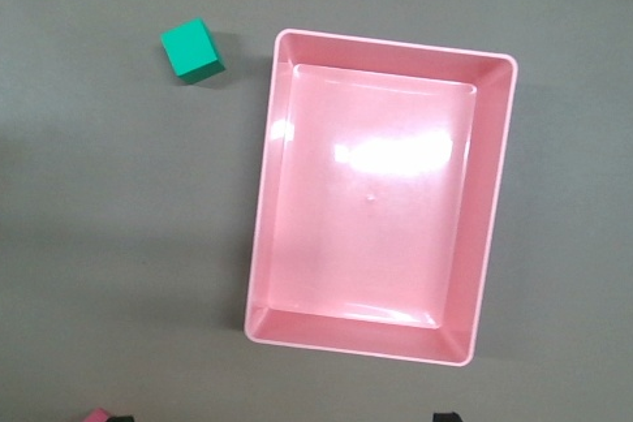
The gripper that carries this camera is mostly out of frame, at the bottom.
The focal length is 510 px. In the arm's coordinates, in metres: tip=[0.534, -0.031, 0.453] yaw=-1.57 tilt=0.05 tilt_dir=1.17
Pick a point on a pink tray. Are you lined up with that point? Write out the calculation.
Pink tray: at (490, 202)
Spot straight below the gripper: (321, 250)
Error right in the image ≈ 0.177 m
Error up in the image ≈ 0.058 m
Image right, in the arm's axes = (cos(yaw), sin(yaw)) = (cos(-1.57), sin(-1.57)) = (0.001, -1.000)
Image up, in the arm's axes = (-sin(yaw), cos(yaw)) = (1.000, 0.001)
Move = error right · image right + error up · image up = 0.177 · (0.001, -1.000) + 0.058 · (1.000, 0.001) = (0.058, -0.177) m
Goal = tip + move = (0.534, -0.031) + (0.058, -0.177) = (0.592, -0.208) m
Length of the move = √(0.058² + (-0.177)²) = 0.186 m
Lined up (within 0.02 m)? 0.186 ≥ 0.02, so no
